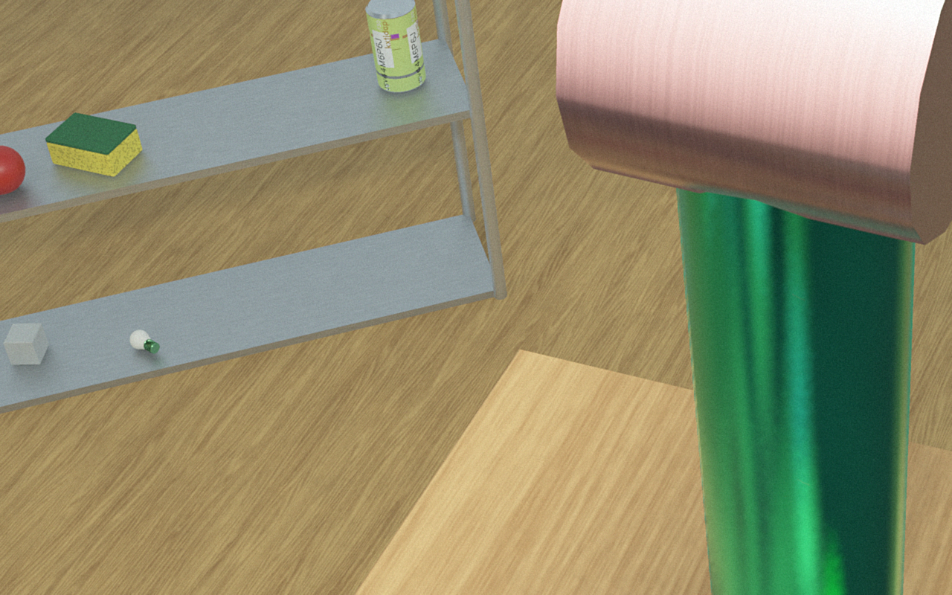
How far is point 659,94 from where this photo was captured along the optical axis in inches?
18.75

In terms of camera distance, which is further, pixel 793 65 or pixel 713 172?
pixel 713 172

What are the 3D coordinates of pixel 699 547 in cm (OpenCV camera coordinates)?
(14.4, 16.1, 111.1)

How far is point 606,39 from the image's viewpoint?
0.478 meters

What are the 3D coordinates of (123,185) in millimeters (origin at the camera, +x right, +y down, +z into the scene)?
(-457, -145, 2236)

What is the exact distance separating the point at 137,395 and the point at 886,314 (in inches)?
77.38

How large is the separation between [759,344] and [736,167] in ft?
0.258

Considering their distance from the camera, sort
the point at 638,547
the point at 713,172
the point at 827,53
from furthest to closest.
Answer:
the point at 638,547 > the point at 713,172 > the point at 827,53

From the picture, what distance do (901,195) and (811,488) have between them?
5.99 inches

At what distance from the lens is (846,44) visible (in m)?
0.446

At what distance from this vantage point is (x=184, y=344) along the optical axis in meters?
2.461

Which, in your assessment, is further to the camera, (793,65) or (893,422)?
(893,422)

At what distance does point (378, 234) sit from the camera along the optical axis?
261.4 centimetres

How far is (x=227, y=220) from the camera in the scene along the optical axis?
2708 millimetres

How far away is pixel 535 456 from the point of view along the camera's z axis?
1.192m

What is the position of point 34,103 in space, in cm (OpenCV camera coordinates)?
(-78.1, -34.4, 305.1)

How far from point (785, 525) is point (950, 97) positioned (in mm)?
185

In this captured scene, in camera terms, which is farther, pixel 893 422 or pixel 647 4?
pixel 893 422

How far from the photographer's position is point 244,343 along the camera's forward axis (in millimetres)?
2449

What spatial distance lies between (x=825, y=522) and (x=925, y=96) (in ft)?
0.644

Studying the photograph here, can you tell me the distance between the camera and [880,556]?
0.618m

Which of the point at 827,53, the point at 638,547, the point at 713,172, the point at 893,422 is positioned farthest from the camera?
the point at 638,547

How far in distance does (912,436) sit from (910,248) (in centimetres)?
170.3
